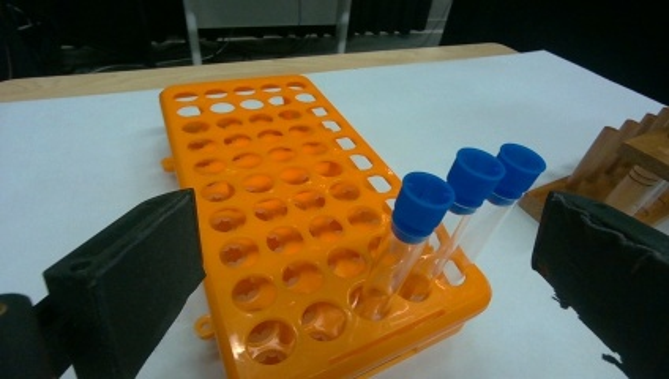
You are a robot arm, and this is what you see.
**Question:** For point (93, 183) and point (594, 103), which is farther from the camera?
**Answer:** point (594, 103)

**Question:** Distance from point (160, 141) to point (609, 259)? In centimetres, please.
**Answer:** 30.8

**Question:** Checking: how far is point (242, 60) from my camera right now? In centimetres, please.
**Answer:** 189.8

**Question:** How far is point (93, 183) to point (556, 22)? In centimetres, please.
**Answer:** 129.8

